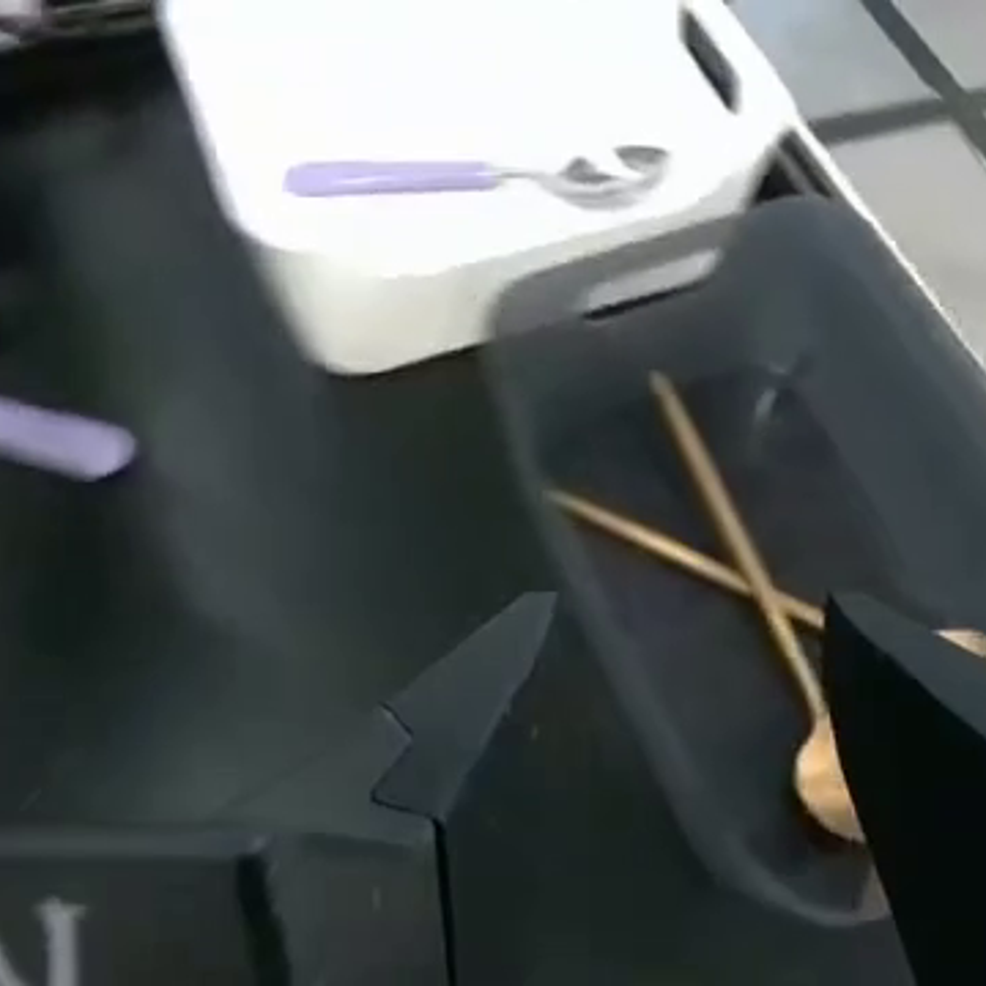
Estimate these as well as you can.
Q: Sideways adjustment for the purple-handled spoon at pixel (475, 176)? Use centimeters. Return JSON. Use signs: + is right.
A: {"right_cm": -7.7}
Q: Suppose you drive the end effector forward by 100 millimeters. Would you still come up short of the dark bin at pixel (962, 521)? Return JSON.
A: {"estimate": true}
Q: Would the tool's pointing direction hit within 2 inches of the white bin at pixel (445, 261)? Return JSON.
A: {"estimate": false}
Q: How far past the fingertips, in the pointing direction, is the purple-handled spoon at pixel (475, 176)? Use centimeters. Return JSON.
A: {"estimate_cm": 31.3}
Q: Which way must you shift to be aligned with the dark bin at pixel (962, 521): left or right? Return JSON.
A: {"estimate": "right"}
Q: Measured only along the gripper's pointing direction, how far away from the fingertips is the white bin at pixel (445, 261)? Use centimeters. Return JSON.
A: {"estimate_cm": 21.7}
